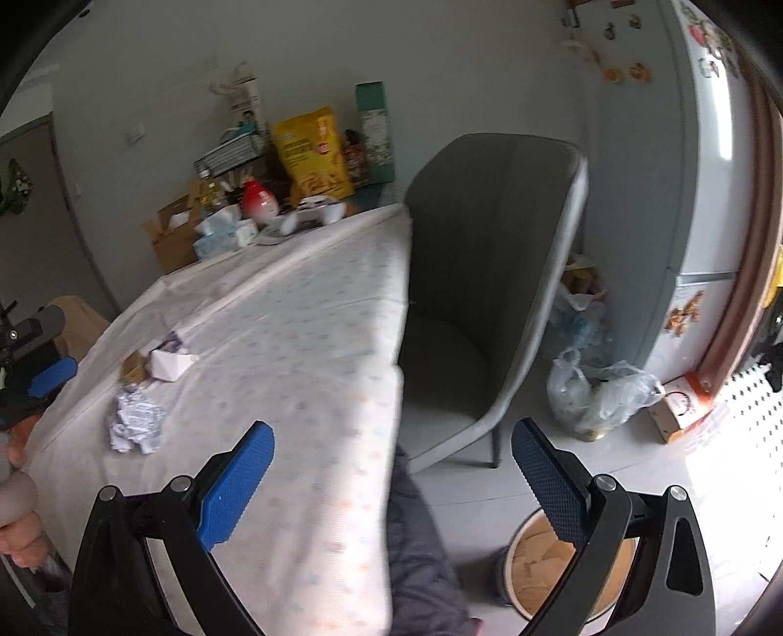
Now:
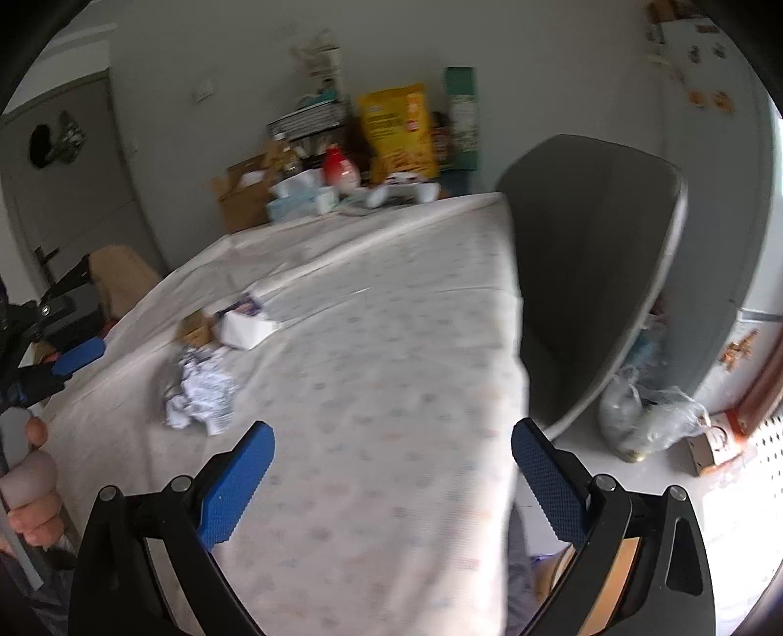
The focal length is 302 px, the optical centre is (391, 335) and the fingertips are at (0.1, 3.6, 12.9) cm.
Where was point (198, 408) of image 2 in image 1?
[133, 432]
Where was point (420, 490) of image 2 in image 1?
[290, 484]
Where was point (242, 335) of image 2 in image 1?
[167, 370]
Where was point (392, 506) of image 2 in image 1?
[269, 497]
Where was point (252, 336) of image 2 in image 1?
[175, 369]
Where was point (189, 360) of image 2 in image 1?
[122, 393]
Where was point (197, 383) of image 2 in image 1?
[130, 411]
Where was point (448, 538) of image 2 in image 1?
[312, 523]
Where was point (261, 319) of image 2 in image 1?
[182, 354]
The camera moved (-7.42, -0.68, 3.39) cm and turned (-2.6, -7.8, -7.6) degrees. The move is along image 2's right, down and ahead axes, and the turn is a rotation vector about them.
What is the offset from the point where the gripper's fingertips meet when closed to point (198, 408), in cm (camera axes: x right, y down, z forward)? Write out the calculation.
Same point in image 1: (133, 432)
Lens distortion: too large to triangulate
Estimated depth ≈ 19.7 cm
Right of the camera ≈ -15.2 cm
Down from the camera ≈ 5.8 cm
Offset = (right, down, depth) − fingertips = (-15.2, 5.8, 19.7) − (0.1, 3.6, 12.9) = (-15.3, 2.2, 6.8) cm
Between the fingers? no
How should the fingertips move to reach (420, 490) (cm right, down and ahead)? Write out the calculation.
Same point in image 1: (290, 484)
Lens distortion: too large to triangulate
Estimated depth ≈ 16.3 cm
Right of the camera ≈ 1.7 cm
Down from the camera ≈ 9.3 cm
Offset = (right, down, depth) − fingertips = (1.7, 9.3, 16.3) − (0.1, 3.6, 12.9) = (1.6, 5.7, 3.4) cm
Between the fingers? no
